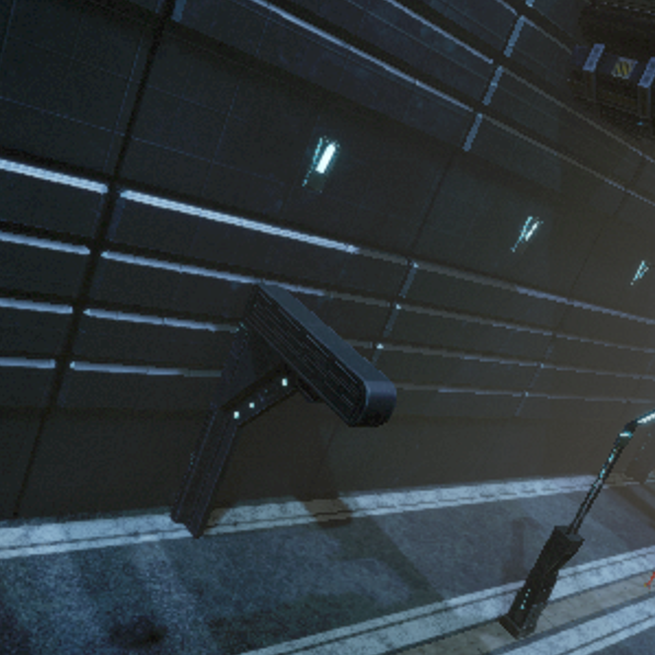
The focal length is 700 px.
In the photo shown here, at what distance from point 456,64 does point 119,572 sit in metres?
10.4

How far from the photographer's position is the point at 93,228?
416 inches

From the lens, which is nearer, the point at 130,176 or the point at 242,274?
the point at 130,176

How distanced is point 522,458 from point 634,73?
12.0m

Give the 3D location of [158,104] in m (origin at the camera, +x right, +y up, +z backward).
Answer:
(-2.28, 3.14, -10.42)

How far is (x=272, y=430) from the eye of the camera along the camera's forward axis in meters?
14.6

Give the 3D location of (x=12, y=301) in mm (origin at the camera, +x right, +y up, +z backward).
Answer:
(-4291, 348, -10539)

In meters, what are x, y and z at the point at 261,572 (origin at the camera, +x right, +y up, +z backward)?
(-1.12, -4.56, -13.17)

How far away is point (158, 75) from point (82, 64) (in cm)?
99

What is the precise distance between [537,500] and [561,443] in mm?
2389

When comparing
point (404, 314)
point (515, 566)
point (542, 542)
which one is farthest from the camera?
point (542, 542)

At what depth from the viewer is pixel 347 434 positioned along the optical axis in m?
15.8

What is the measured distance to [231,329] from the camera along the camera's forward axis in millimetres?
12637

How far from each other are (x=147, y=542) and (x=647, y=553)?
47.2ft

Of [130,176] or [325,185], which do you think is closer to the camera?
[130,176]

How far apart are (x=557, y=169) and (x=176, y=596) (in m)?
11.4

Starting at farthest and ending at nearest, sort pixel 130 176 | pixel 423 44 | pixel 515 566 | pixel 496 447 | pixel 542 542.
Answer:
1. pixel 496 447
2. pixel 542 542
3. pixel 515 566
4. pixel 423 44
5. pixel 130 176

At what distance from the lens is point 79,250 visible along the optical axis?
10.6 metres

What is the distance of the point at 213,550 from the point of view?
1332cm

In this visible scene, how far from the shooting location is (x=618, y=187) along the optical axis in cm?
1659

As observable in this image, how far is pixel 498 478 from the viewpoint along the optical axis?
809 inches

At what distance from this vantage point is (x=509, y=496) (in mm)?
19705

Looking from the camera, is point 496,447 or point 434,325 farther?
point 496,447
